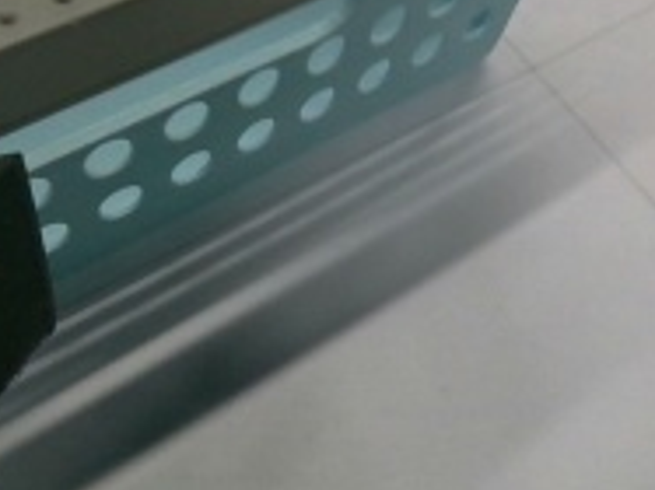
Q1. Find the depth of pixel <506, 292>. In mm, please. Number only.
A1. 166

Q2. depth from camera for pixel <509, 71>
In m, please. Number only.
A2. 0.195

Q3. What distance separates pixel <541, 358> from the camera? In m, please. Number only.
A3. 0.160

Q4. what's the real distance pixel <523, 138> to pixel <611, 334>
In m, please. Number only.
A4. 0.053

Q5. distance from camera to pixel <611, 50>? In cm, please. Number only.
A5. 20.1

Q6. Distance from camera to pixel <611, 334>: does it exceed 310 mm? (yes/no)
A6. no

